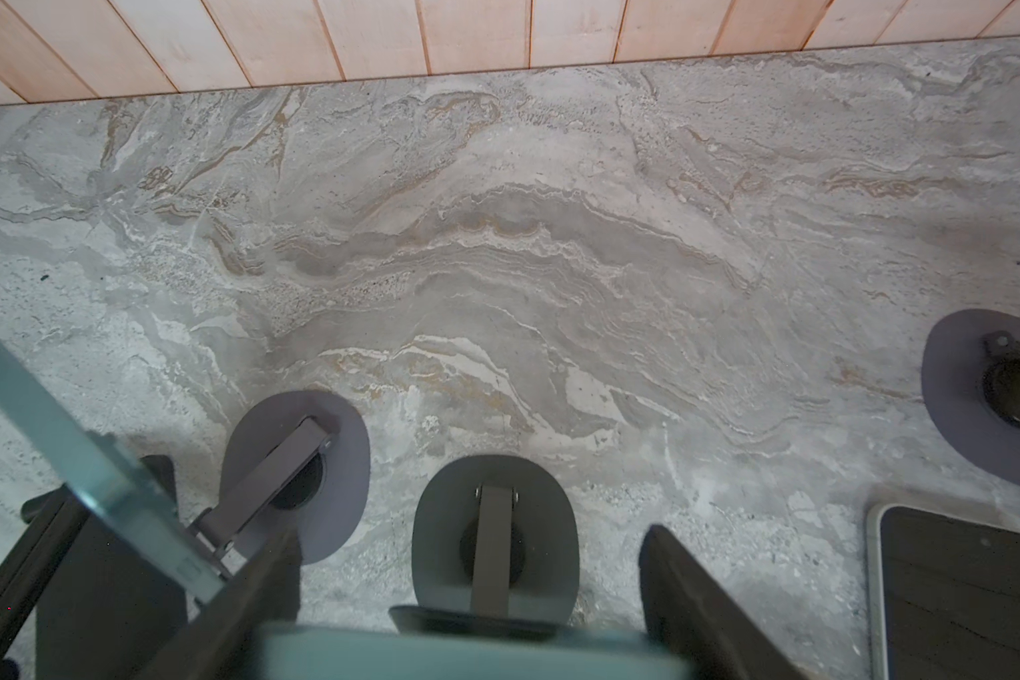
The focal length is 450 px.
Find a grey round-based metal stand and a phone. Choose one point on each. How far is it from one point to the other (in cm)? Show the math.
Grey round-based metal stand: pixel (541, 563), depth ≈ 21.9 cm
Phone: pixel (968, 613), depth ≈ 19.2 cm
Offset in the image plane ≈ 17.9 cm
Depth offset = 21.9 − 19.2 = 2.7 cm
Total distance = √(offset in the image plane² + depth offset²) = √(17.9² + 2.7²) = 18.1 cm
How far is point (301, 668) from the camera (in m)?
0.060
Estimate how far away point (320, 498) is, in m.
0.237
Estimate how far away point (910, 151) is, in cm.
27.5
